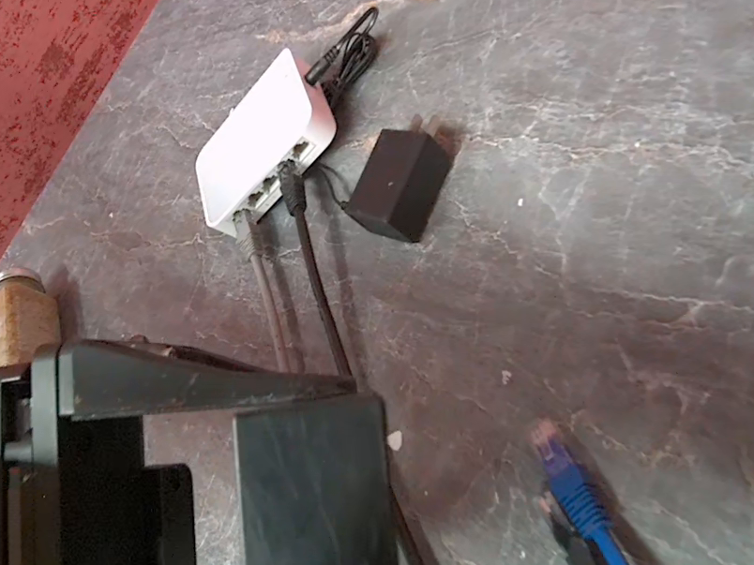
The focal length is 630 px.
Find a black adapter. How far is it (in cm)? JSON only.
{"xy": [406, 169], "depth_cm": 32.0}
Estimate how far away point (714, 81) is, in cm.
26.8
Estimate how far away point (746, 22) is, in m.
0.268
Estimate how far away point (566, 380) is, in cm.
25.8
